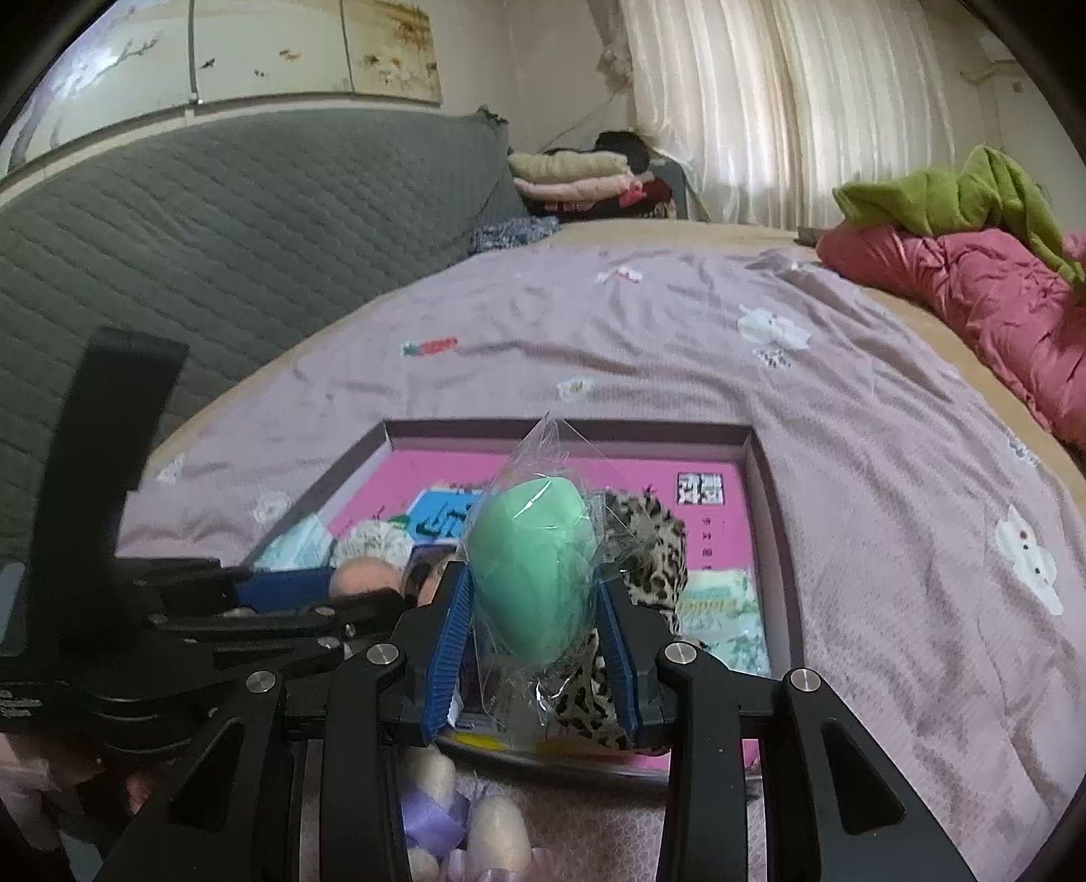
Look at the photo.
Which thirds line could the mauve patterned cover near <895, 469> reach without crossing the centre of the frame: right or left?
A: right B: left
A
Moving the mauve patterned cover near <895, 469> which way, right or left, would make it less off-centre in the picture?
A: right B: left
B
